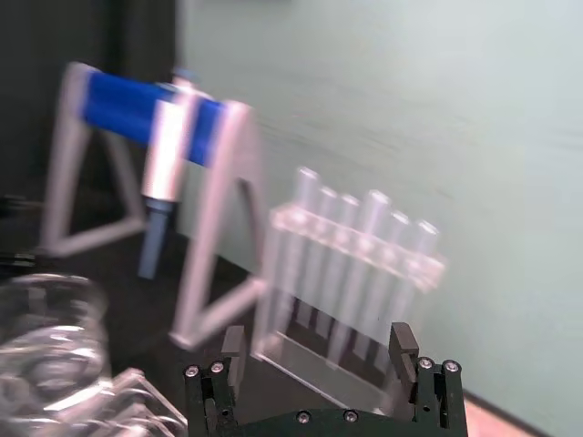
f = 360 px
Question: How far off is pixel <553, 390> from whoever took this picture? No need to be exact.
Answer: 60 centimeters

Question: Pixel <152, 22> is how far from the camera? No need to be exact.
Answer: 86 centimeters

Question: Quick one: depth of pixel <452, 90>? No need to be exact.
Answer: 58 centimeters

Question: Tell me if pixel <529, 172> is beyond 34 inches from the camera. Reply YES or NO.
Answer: NO

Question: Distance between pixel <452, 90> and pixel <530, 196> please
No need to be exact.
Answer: 21 centimeters

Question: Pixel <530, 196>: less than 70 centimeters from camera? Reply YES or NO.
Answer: YES

